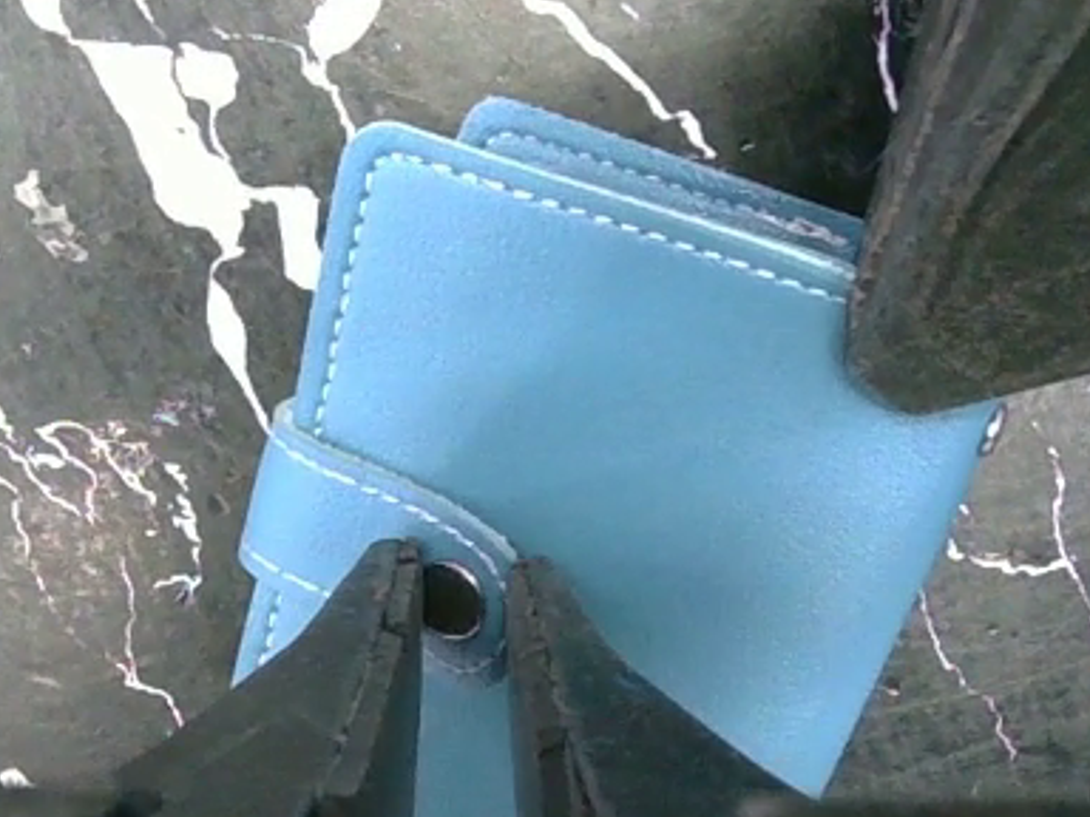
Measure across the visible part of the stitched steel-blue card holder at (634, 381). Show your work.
Physical span ≈ 7.8 cm
Edges: (266, 447), (883, 661)
Span in the image = sqrt((883 - 266)^2 + (661 - 447)^2) = 653 px
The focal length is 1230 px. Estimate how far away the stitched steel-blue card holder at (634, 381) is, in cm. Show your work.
Depth = focal length * physical span / span in the image = 1230 * 7.8 / 653 = 14.7 cm
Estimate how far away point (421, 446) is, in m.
0.144
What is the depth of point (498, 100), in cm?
14.9
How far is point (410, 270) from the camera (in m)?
0.136
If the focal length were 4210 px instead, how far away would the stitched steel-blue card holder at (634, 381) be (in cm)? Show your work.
Depth = focal length * physical span / span in the image = 4210 * 7.8 / 653 = 50.3 cm
